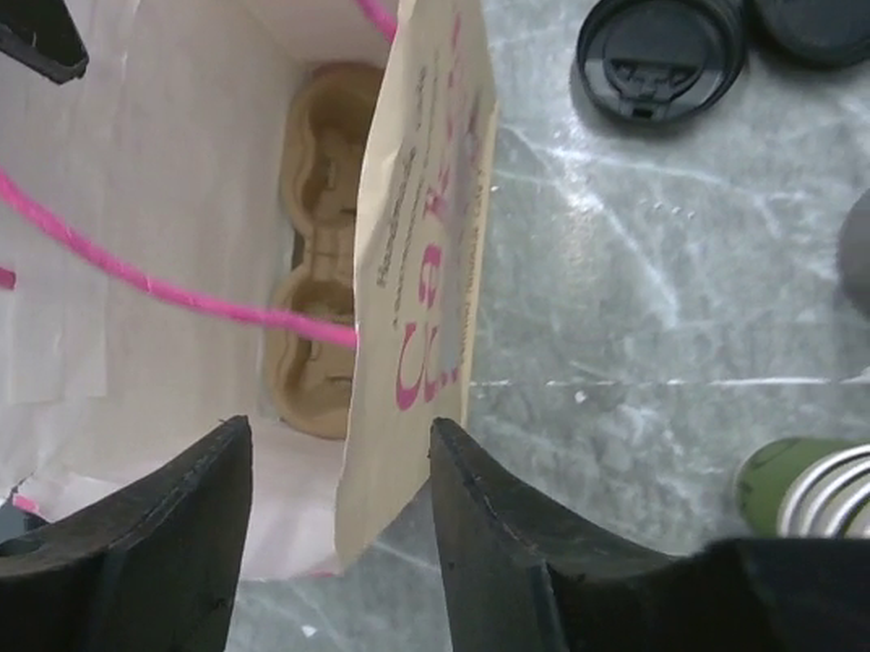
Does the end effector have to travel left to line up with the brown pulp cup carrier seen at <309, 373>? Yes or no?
yes
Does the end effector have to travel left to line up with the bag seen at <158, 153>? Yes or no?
yes
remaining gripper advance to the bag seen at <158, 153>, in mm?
About 164 mm.
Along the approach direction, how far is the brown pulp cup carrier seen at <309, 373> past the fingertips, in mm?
161 mm along the approach axis.
